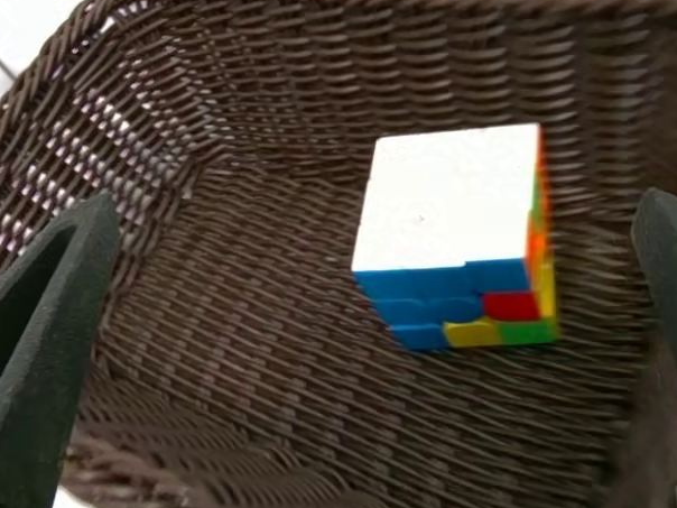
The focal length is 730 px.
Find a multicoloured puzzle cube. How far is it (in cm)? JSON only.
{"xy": [456, 220], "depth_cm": 23.0}
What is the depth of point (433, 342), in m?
0.270
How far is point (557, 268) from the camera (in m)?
0.280
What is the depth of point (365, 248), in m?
0.238
